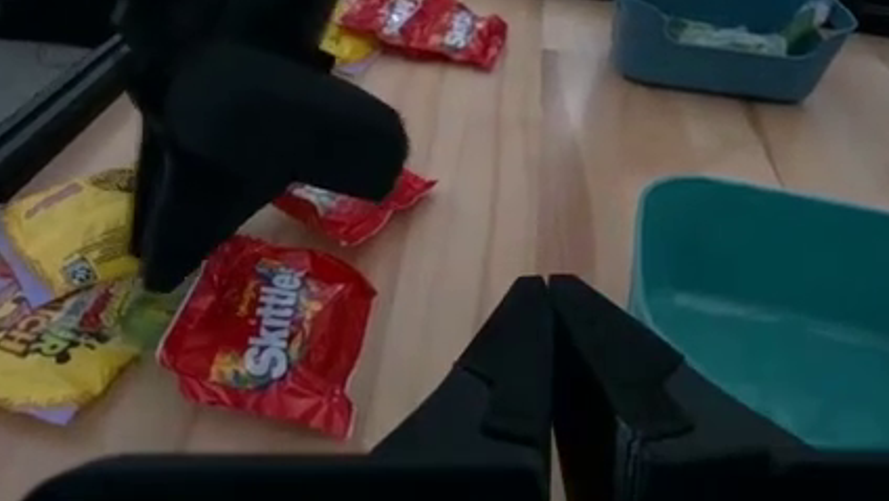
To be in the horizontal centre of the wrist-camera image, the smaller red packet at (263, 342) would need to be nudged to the right.
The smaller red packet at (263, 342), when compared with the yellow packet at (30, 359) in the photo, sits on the right.
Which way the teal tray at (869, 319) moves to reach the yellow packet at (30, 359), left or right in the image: left.
